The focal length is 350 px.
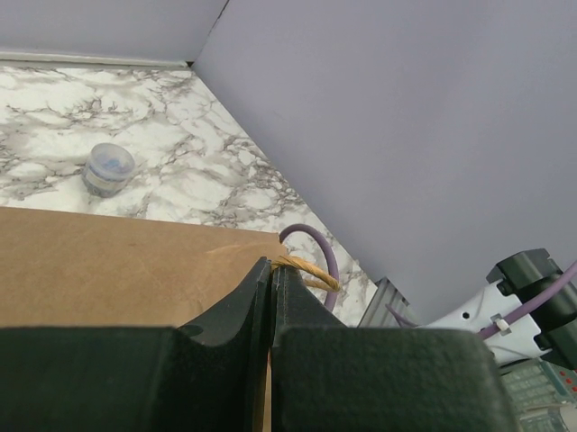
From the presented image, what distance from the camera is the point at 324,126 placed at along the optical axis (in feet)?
2.678

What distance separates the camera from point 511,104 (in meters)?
0.636

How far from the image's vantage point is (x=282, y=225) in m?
0.748

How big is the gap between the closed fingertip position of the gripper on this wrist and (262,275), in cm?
3.3

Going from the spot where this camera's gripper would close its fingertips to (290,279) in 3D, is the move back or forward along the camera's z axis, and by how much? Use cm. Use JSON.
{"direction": "back", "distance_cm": 3.6}

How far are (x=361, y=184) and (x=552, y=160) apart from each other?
14.26 inches

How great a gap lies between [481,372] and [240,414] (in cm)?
4.8

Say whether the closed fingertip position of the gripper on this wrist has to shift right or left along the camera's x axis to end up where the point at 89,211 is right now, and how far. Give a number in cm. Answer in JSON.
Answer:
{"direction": "left", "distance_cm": 27.1}

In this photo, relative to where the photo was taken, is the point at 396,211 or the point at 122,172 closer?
the point at 122,172

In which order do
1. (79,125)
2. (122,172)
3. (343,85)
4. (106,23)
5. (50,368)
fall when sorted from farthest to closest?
(343,85) → (106,23) → (79,125) → (122,172) → (50,368)

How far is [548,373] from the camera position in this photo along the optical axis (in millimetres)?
777

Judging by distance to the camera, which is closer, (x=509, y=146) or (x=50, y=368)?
(x=50, y=368)

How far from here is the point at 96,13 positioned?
61.4cm

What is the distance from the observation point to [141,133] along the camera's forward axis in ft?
2.081

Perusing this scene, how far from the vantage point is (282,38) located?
0.793 m

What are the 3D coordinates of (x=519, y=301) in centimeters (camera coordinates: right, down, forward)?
(18.6, 6.6, 28.5)

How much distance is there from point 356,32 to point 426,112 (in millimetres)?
217

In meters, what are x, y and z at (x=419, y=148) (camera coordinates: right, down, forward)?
(0.267, -0.150, 0.736)

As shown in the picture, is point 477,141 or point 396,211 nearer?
point 477,141

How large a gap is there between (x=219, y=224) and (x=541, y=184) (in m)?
0.601

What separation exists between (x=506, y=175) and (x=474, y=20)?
0.290 m

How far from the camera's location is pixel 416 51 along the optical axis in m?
0.679

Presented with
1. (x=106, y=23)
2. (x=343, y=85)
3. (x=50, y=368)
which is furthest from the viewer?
(x=343, y=85)

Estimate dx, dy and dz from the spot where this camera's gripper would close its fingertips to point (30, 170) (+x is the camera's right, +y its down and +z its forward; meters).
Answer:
(-0.338, -0.085, 0.312)

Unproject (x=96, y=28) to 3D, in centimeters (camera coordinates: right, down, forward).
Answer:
(-35.6, -35.2, 63.7)

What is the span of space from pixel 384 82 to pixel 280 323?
74.1 cm

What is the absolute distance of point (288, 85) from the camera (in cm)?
82.4
